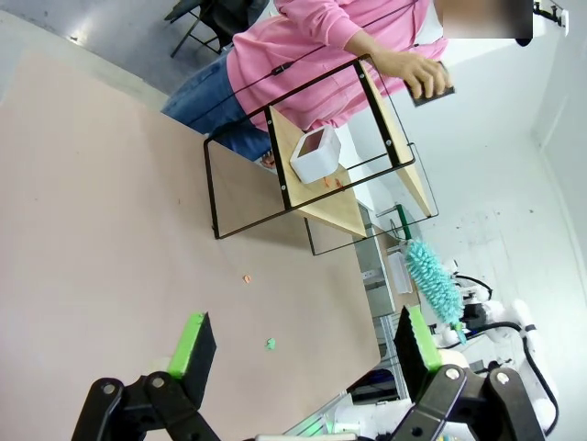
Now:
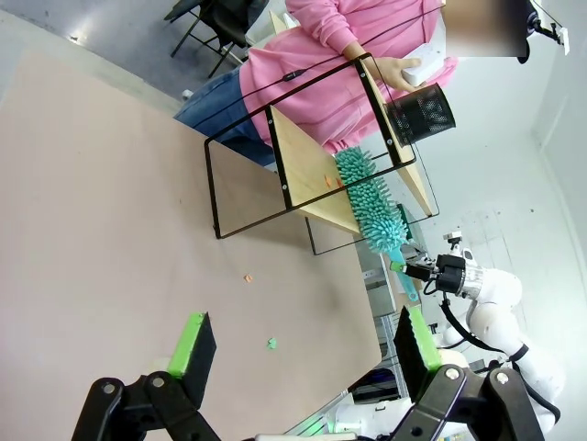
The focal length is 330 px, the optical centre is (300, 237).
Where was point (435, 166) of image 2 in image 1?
[434, 166]
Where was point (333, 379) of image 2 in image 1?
[332, 380]
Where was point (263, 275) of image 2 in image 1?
[262, 275]
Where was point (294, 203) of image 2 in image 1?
[293, 203]
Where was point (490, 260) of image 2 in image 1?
[489, 261]
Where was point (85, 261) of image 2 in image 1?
[84, 262]
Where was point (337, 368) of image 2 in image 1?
[336, 369]
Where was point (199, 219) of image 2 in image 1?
[198, 219]
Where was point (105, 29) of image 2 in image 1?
[105, 29]
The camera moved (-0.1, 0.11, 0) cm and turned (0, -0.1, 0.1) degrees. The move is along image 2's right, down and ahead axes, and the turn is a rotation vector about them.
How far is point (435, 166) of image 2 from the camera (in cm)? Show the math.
Match in image 1: (434, 166)
Lens distortion: too large to triangulate
Depth by eye: about 363.1 cm
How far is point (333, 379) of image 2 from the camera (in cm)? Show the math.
Match in image 1: (332, 380)
Lens distortion: too large to triangulate
Depth by eye: about 76.6 cm
